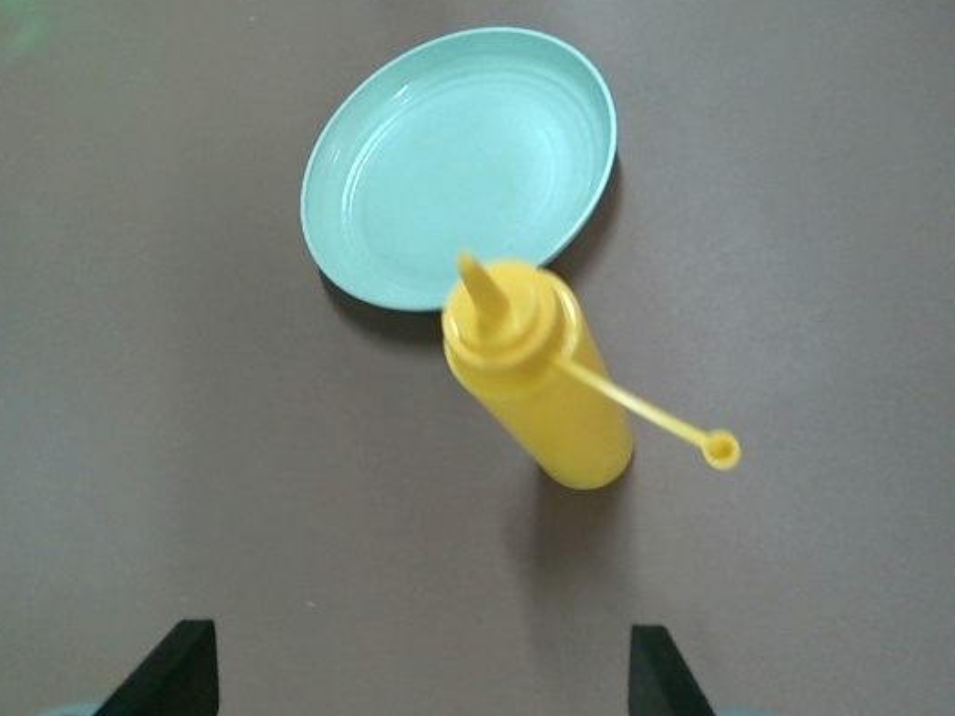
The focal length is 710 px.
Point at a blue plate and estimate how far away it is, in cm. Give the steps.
Position in the image: (474, 144)
Edges: (305, 230), (611, 98)
Apparent span = √((611 − 305)² + (230 − 98)²) = 333 px
Physical span ≈ 19.8 cm
Distance from the camera = focal length × physical span / apparent span = 710 × 19.8 / 333 = 42.2 cm
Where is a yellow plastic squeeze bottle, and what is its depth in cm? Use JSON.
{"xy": [514, 321], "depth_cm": 21.5}
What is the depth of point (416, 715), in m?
0.33
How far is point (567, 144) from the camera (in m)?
0.41
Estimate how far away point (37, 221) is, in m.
0.57
